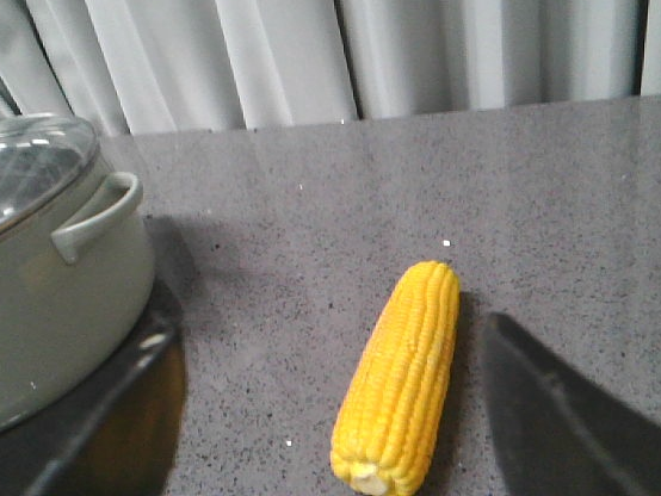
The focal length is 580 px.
Tell me whether the corn located at (387,425) is above or below the gripper axis in the wrist view, and how far. 13.0 cm down
How much further along its pointing direction must the tool tip go to reach the level of the corn located at (387,425)? around 12.6 cm
Looking at the image, how far left or right of the fingertips is the corn located at (387,425)? 2.9 cm to the right
